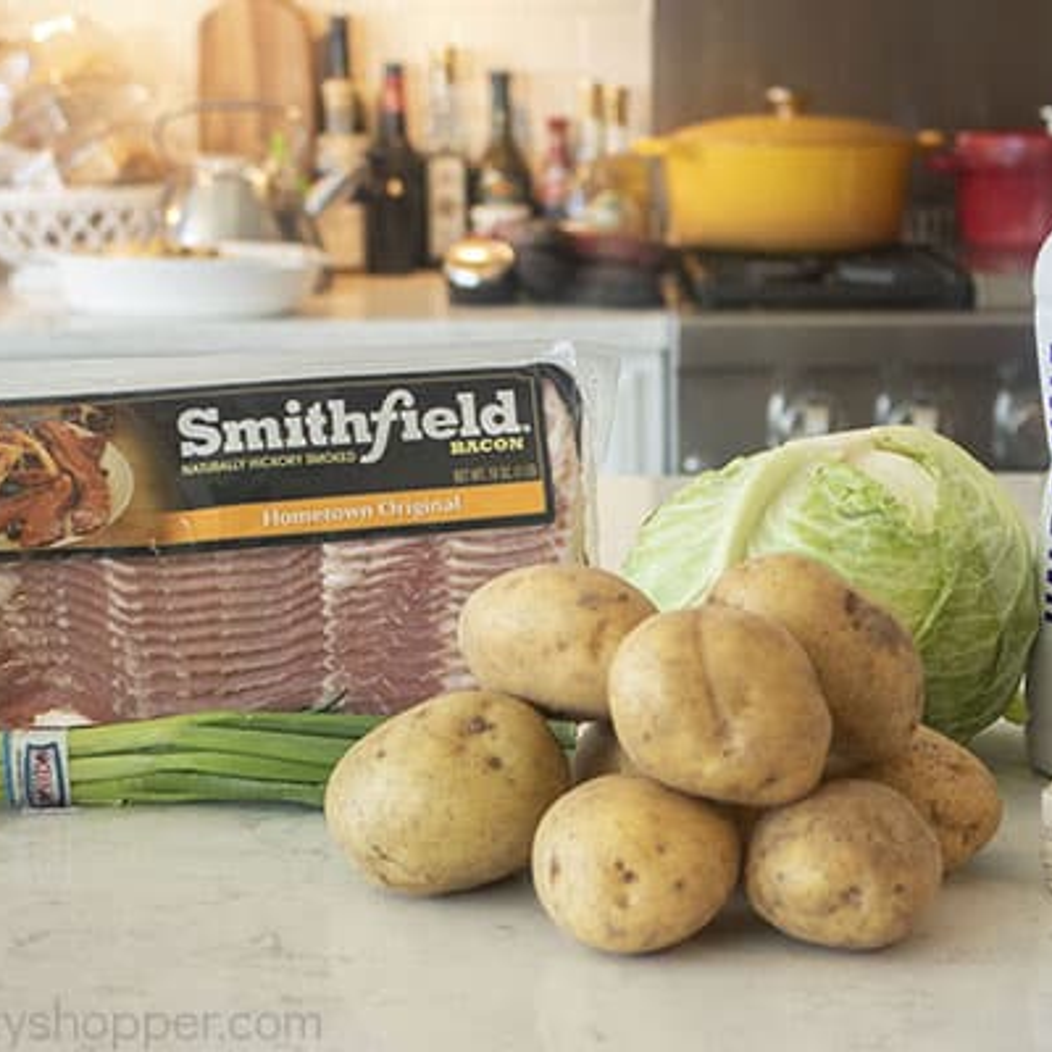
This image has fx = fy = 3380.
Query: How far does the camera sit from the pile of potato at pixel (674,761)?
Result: ~113.3 centimeters
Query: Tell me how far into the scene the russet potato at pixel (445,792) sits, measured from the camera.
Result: ~117.2 centimeters
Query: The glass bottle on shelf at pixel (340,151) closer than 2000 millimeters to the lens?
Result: no
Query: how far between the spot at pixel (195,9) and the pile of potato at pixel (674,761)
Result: ~243.9 centimeters
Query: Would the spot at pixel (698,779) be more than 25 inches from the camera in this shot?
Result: yes
